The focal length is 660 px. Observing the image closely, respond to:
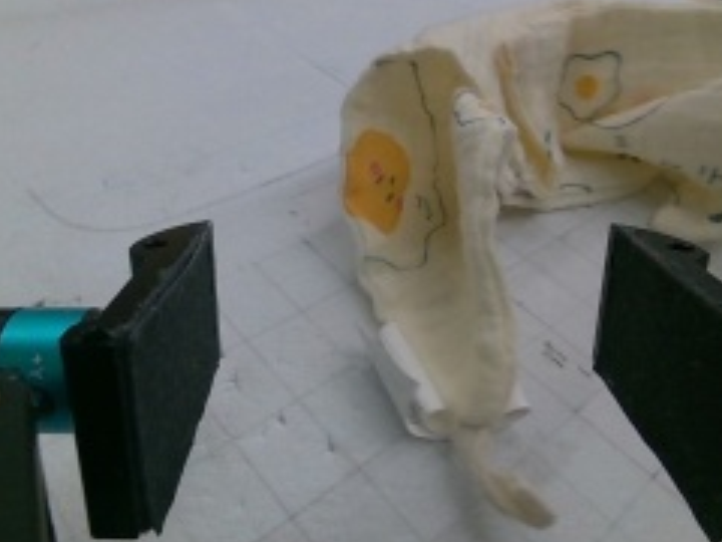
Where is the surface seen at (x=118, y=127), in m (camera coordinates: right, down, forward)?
(-0.094, -0.056, 0.248)

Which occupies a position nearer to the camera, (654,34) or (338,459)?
(338,459)

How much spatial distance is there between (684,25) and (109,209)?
224 mm

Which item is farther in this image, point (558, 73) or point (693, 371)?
point (558, 73)

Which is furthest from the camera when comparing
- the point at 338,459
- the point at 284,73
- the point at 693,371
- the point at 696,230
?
the point at 284,73

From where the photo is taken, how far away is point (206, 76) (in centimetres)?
28.6

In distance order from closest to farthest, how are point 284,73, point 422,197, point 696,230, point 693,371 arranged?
point 693,371 < point 422,197 < point 696,230 < point 284,73

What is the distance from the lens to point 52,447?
0.477 ft

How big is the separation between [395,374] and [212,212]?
90 millimetres

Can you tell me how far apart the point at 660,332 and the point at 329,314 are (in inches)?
4.55

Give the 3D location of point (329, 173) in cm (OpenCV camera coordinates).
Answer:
(-1.2, -3.7, 24.6)

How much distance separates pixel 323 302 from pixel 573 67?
143mm

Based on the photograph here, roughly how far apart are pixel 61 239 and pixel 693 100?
22.0cm

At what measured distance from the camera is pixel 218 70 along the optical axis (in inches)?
11.51

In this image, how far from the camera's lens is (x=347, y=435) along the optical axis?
16.5 cm

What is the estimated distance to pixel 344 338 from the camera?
0.617 ft

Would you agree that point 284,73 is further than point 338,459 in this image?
Yes

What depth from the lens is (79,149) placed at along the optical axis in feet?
0.769

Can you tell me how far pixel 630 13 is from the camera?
25.0cm

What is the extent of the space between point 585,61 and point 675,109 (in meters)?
0.040

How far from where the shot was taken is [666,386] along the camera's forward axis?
0.088 meters

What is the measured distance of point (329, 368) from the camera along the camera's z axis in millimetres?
179

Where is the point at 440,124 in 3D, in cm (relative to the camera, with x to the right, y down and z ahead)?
(2.3, -4.3, 19.0)
